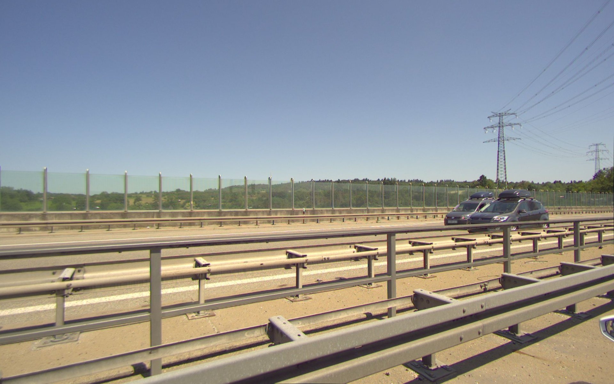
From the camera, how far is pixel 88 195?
1917 cm

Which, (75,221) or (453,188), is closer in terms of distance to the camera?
(75,221)

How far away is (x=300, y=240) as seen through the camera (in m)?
12.5

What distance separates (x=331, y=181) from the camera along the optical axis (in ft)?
92.3

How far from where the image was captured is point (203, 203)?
898 inches

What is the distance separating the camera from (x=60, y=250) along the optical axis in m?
10.3

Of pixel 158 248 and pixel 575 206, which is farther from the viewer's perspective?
pixel 575 206

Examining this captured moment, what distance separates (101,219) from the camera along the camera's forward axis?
18.4m

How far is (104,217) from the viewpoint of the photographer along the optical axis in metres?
19.4

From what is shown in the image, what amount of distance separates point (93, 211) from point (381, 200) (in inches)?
928

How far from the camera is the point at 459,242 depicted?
620 centimetres

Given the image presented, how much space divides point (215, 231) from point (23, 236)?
9348 millimetres

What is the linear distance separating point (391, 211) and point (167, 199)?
19.5m

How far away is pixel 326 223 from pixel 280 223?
3.73 meters

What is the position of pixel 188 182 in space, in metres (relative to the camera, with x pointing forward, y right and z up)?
(22.04, -8.44, 0.78)

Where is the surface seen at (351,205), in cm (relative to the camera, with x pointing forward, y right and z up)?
(2923, 391, -100)

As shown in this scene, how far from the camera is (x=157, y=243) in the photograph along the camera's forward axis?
12018mm

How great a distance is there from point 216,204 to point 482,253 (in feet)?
61.1

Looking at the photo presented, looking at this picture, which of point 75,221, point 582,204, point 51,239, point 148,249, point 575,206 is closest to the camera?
point 148,249

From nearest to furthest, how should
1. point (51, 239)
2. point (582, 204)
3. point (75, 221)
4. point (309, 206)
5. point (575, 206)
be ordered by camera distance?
point (51, 239), point (75, 221), point (309, 206), point (575, 206), point (582, 204)

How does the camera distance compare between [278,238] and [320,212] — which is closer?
[278,238]

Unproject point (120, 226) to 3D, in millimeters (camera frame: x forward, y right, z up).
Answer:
(19710, -11839, -1936)

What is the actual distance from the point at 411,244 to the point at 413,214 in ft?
96.1
